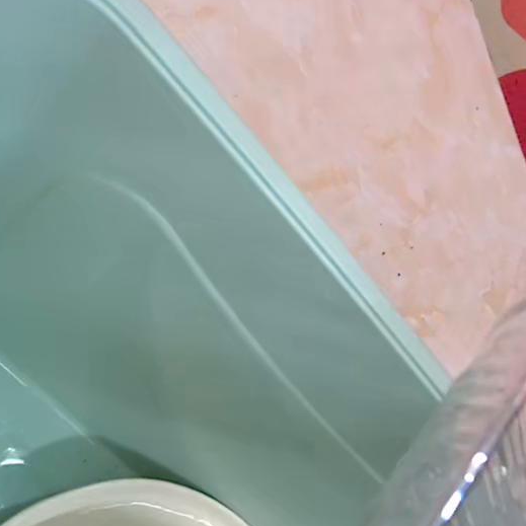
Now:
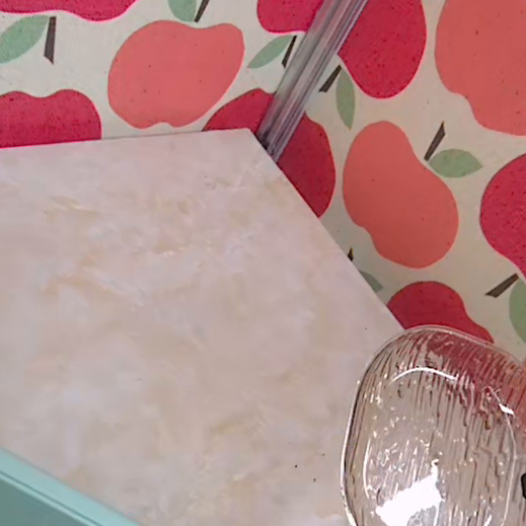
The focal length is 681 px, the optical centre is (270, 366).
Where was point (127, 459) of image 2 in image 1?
hidden
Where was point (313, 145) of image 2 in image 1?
out of view
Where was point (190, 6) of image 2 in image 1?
out of view
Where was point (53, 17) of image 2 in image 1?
out of view
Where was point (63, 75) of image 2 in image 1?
out of view
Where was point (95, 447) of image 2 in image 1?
hidden
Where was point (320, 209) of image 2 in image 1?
out of view
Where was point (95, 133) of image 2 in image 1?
out of view
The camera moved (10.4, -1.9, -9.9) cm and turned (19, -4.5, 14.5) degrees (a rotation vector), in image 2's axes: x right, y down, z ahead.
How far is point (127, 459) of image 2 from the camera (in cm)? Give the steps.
Match in image 1: hidden, so can't triangulate
Depth by eye ~ 54.2 cm
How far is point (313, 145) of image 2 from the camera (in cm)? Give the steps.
Match in image 1: out of view, so can't triangulate
Depth by eye ~ 93.9 cm
